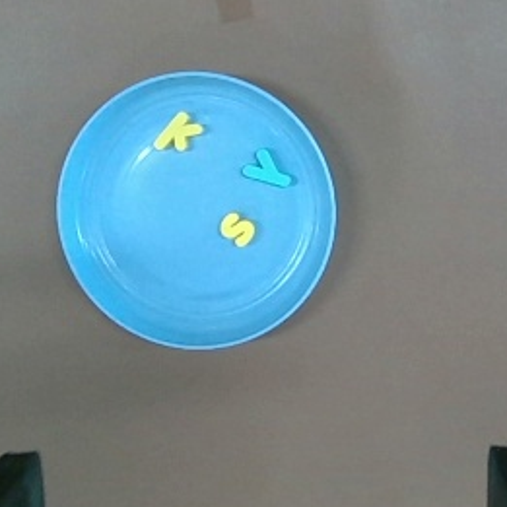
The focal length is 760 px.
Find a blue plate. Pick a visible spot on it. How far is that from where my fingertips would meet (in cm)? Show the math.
Where the fingertips would meet: pixel (269, 464), depth ~ 16.4 cm
Blue plate: pixel (197, 201), depth ~ 54.9 cm
Ahead = object depth - fingertip depth = 54.9 - 16.4 = 38.5 cm
Right of the fingertips ~ -7.7 cm
Down from the fingertips ~ -4.6 cm
Straight-line distance = sqrt(ahead**2 + right**2 + down**2) = sqrt(38.5**2 + (-7.7)**2 + (-4.6)**2) = 39.5 cm
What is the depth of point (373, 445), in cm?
56.9
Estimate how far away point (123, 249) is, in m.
0.552
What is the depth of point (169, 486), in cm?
57.7
